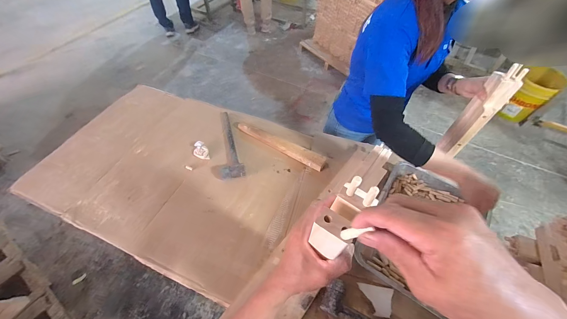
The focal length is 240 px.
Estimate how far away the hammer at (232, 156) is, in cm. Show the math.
Opposite edges: (222, 112), (234, 178)
Actual size across the view ≈ 24.7 cm
Size in pixels = √((234 - 222)² + (178 - 112)²) = 67 px
Depth = focal length × actual size / size in pixels = 240 × 24.7 / 67 = 88.5 cm
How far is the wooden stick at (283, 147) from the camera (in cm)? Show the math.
Opposite edges: (238, 122), (325, 165)
Actual size across the view ≈ 35.9 cm
Size in pixels = √((325 - 238)² + (165 - 122)²) = 97 px
Depth = focal length × actual size / size in pixels = 240 × 35.9 / 97 = 88.8 cm
